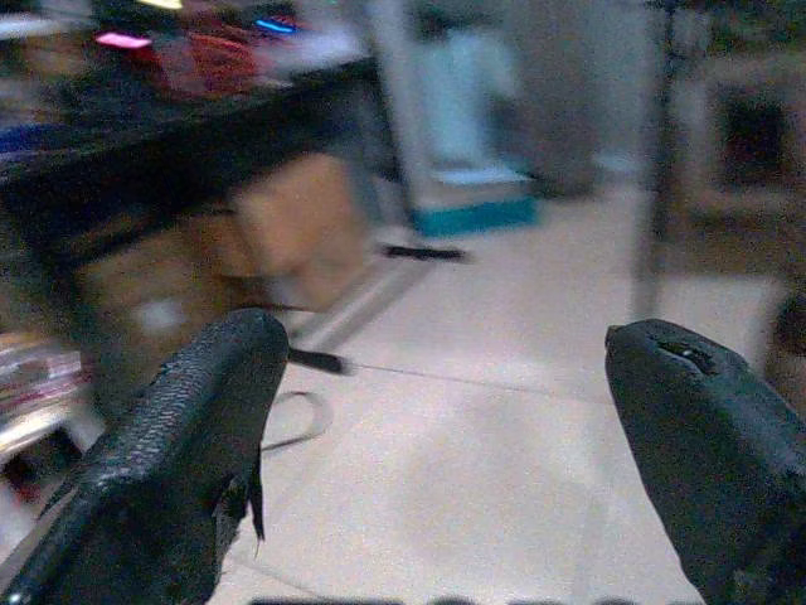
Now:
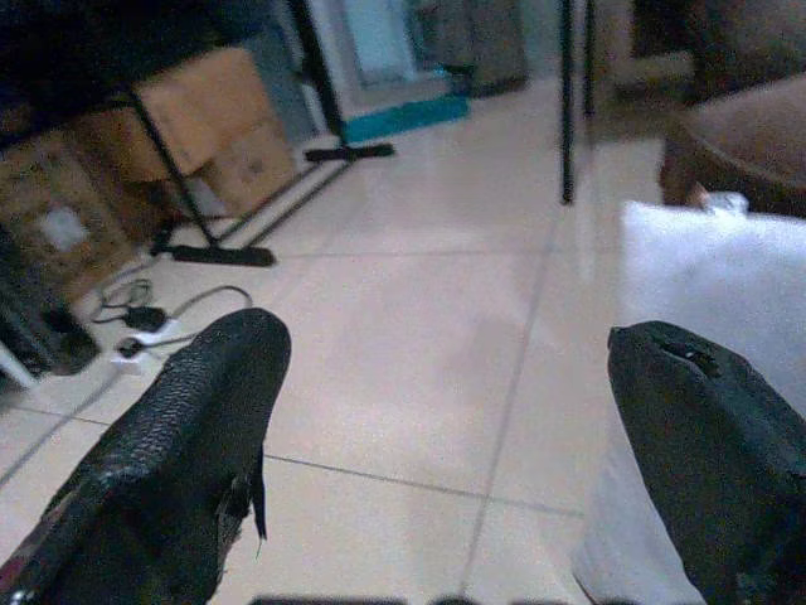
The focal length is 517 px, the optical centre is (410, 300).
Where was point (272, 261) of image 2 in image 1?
[344, 369]
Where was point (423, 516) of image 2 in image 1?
out of view
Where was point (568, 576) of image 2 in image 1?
out of view
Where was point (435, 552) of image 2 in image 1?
out of view
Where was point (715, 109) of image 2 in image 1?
out of view
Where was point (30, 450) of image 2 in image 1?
hidden
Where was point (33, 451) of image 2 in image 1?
hidden
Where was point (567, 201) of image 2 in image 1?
hidden
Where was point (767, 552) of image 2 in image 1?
on the gripper
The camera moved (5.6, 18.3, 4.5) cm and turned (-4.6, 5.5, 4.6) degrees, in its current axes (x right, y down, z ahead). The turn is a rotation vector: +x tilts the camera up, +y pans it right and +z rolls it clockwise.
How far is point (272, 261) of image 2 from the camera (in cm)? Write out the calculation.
In image 1: (344, 369)
Lens distortion: small
Without the rotation = (344, 369) rotated by (4.6, -5.5, -4.6) degrees = (298, 335)
Disparity in y = 335 − 261 = 74 px
Pixels from centre = 335 − 300 = 35 px
Depth = (focal length × move down − pixels from centre × move ahead) / disparity = (517 × 18.3 − 35 × 4.5) / 74 = (9461.1 − 157.5) / 74 = 9303.6 / 74 = 125.7 cm
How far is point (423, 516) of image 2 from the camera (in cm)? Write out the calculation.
In image 1: out of view, so can't triangulate
Depth by eye ≈ 64.6 cm
